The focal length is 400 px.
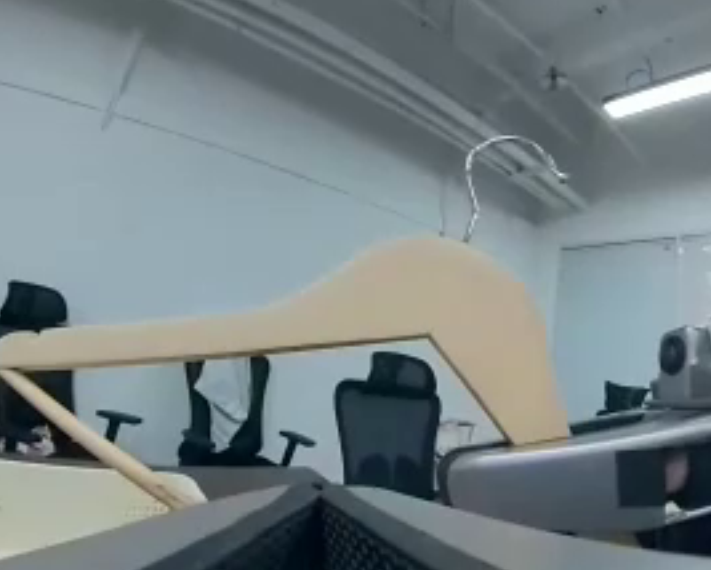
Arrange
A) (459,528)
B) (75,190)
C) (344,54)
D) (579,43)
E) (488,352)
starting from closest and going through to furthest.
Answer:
(459,528) → (488,352) → (75,190) → (344,54) → (579,43)

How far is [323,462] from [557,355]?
92.31 inches

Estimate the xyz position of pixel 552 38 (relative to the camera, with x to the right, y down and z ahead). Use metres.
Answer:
(1.653, -2.009, 2.888)

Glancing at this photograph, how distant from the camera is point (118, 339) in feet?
0.543

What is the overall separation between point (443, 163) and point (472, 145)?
1.646 ft

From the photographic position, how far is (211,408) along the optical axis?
191.1 centimetres

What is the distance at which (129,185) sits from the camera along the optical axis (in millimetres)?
1923

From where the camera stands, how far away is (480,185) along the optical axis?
11.671 feet

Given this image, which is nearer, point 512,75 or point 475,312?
point 475,312

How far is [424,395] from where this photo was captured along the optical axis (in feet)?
5.423

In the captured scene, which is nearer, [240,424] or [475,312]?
[475,312]

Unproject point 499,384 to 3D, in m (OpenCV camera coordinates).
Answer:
(0.060, 0.041, 0.161)

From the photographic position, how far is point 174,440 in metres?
1.964

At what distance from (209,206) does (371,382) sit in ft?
4.496

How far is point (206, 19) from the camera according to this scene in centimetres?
220.4

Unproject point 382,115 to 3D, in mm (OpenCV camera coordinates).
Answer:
(218, -1294, 2956)

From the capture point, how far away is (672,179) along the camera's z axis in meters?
2.953

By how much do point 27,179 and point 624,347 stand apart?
4.245 m

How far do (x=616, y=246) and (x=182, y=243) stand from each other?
11.346 feet

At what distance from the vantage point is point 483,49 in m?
2.971

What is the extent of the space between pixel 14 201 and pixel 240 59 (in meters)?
1.604

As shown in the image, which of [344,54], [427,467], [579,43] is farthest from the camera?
[579,43]
